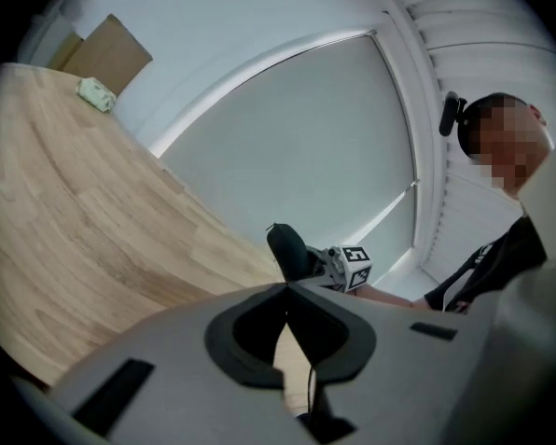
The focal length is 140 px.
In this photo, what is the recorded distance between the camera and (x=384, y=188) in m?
1.227

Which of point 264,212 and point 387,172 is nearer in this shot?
point 264,212

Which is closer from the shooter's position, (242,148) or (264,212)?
(242,148)

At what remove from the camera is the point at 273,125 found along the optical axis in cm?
69.8

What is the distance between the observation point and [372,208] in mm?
1312

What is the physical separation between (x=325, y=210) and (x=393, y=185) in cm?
93.4

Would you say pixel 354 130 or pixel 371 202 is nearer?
pixel 354 130

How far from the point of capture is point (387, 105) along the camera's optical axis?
0.775 meters

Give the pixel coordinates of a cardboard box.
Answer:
(103, 53)

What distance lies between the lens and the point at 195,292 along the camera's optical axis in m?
0.280

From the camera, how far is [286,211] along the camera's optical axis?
1015mm

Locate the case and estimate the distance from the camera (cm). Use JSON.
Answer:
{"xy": [286, 250], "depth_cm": 24.6}

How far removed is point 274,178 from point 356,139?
2.341 ft

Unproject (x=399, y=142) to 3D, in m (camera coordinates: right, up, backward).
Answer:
(1.208, 0.790, -0.988)

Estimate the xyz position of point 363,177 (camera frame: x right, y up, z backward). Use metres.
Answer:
(0.749, 0.390, -1.074)

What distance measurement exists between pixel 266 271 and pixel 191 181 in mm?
648

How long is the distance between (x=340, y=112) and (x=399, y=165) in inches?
38.58

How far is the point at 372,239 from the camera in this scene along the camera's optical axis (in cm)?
158.0

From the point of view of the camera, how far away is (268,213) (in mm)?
974
